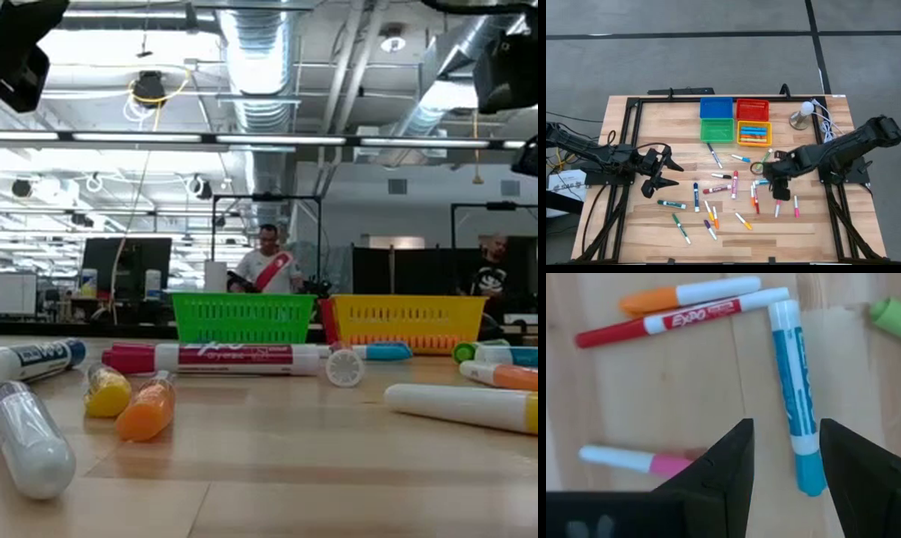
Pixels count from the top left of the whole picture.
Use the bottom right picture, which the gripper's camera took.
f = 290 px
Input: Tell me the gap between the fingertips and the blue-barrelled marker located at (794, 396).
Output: 6.5 centimetres
